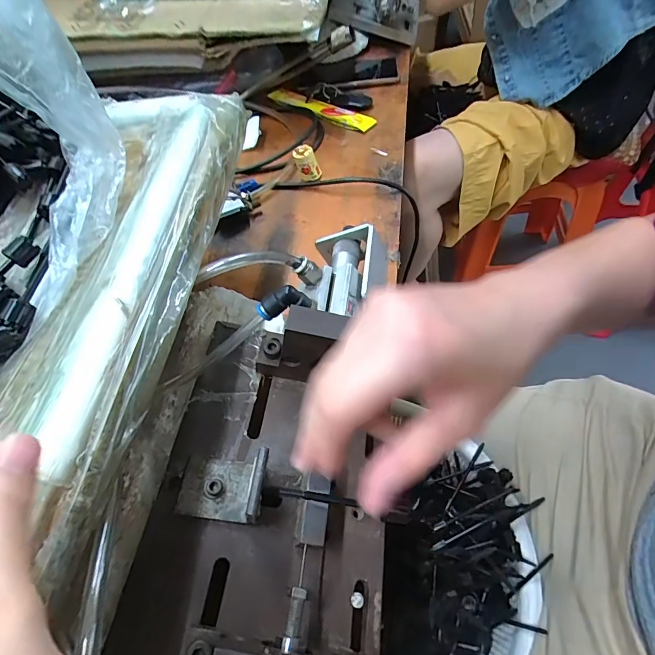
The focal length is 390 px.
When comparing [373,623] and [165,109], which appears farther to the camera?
[165,109]

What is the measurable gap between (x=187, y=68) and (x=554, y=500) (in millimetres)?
749

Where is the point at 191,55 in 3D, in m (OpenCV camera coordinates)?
(-0.193, -0.385, 0.559)

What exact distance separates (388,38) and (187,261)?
68.5cm

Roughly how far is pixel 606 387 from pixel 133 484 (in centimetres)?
47.8

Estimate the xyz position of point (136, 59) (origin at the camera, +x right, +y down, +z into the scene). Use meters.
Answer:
(-0.285, -0.400, 0.588)

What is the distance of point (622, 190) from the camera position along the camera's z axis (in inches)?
43.44

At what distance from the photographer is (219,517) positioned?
0.241m

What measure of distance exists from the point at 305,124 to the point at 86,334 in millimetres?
505

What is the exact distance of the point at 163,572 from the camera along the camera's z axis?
0.752 ft

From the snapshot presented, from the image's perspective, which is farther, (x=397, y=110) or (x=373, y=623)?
(x=397, y=110)

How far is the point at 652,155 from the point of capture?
0.885 m

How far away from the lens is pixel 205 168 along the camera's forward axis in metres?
0.290

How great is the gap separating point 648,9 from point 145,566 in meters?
0.947

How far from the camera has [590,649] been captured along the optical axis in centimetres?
32.7

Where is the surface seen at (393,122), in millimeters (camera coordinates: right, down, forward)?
(93, -289, 555)

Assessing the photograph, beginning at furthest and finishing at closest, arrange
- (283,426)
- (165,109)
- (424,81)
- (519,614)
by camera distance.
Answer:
(424,81) → (519,614) → (165,109) → (283,426)

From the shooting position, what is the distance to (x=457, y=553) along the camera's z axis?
38.2cm

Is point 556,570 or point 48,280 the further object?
point 556,570

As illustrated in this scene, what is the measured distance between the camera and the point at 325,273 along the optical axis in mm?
292

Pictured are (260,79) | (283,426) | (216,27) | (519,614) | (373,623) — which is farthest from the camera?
(260,79)

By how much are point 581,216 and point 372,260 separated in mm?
862

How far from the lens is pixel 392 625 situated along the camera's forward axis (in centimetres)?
38.2
